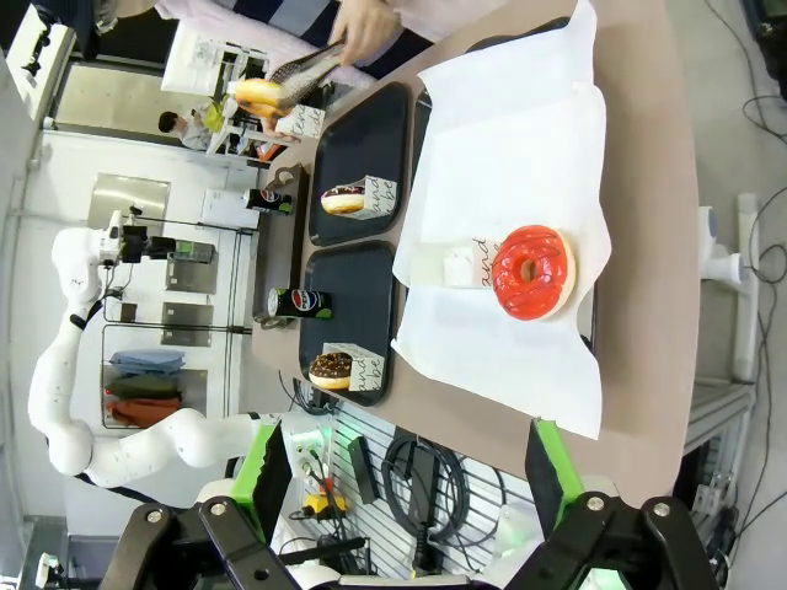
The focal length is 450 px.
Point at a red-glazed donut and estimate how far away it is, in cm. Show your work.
Pixel: (534, 267)
Edge pixels: (533, 226), (533, 318)
Apparent size = 318 - 226 = 92 px
True size ≈ 8.9 cm
Distance from the camera = focal length × true size / apparent size = 450 × 8.9 / 92 = 43.5 cm
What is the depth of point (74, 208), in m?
3.009
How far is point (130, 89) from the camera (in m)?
3.219
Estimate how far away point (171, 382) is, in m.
3.289
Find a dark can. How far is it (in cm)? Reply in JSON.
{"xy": [285, 301], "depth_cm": 77.8}
